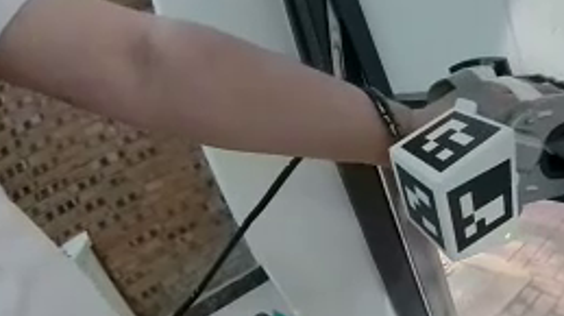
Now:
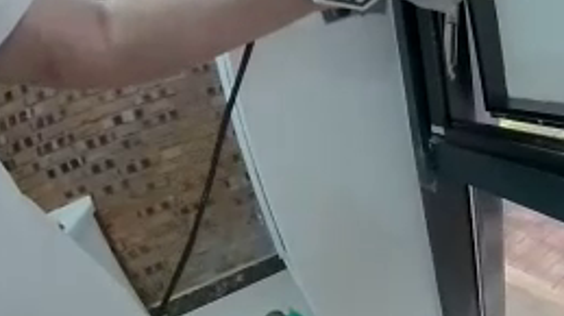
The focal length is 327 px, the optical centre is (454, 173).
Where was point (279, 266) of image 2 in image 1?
[262, 278]
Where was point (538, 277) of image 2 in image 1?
[494, 254]
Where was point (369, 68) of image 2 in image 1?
hidden
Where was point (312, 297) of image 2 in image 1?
[267, 262]
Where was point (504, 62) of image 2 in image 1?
[384, 72]
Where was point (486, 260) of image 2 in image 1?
[409, 227]
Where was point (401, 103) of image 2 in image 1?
hidden
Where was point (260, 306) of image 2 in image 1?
[247, 312]
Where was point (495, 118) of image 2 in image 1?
hidden
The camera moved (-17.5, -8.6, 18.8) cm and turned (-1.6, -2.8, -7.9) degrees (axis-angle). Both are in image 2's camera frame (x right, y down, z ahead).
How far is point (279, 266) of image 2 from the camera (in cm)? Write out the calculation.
Match in image 1: (262, 278)
Lens distortion: too large to triangulate
Depth by eye: about 159.5 cm
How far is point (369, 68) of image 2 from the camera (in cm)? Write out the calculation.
Match in image 1: hidden, so can't triangulate
Depth by eye: about 48.3 cm
